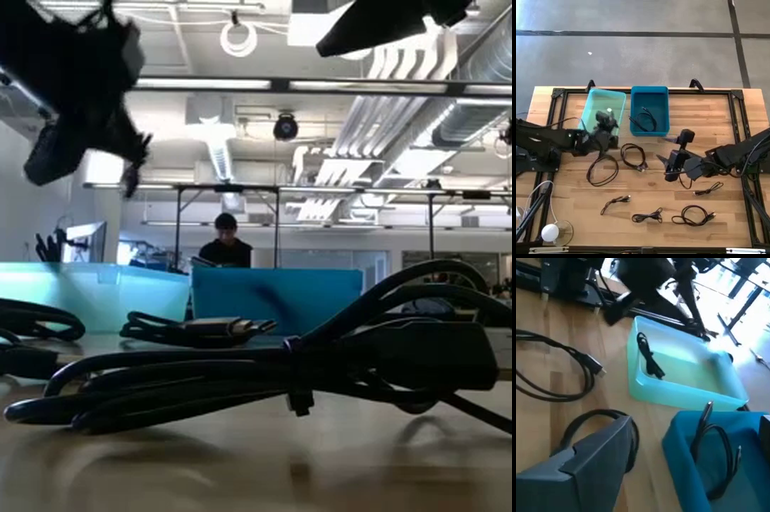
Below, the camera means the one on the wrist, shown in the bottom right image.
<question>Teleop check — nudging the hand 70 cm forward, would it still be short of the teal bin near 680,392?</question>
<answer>no</answer>
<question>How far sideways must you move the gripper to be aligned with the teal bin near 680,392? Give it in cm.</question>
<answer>left by 0.6 cm</answer>
